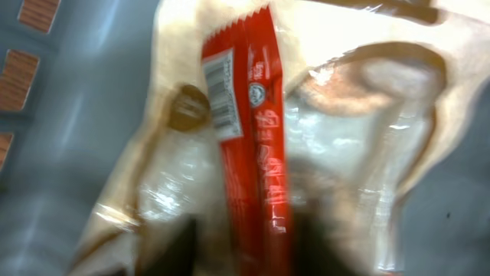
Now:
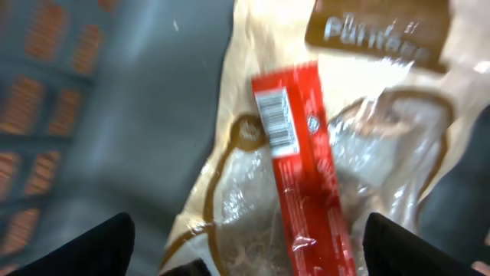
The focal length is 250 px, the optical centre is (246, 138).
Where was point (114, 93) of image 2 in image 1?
[84, 59]
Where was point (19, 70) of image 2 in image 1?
out of view
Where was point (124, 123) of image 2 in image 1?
[97, 98]
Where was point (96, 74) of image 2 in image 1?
[60, 34]
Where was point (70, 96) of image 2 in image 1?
[22, 60]
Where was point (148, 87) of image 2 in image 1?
[128, 52]
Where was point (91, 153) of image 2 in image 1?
[56, 136]
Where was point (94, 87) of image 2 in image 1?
[58, 51]
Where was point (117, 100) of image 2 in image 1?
[88, 68]
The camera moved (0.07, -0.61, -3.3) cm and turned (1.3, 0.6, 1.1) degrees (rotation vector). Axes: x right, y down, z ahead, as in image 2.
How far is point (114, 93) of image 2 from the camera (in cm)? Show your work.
Same point in image 1: (84, 59)
Lens distortion: small
Corrected for the turn = (84, 59) rotated by (-1.3, -0.6, -1.1) degrees = (80, 68)
Disparity in x = 80 - 114 = -34 px
Pixels from centre = 80 - 246 = -166 px
Depth = (focal length × move right - pixels from centre × move ahead) / disparity = (250 × 0.07 - (-166) × (-3.3)) / (-34) = (17.5 - 547.8) / (-34) = -530.3 / (-34) = 15.6 cm
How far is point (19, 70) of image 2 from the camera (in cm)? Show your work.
Same point in image 1: out of view, so can't triangulate
Depth ≈ 11.0 cm
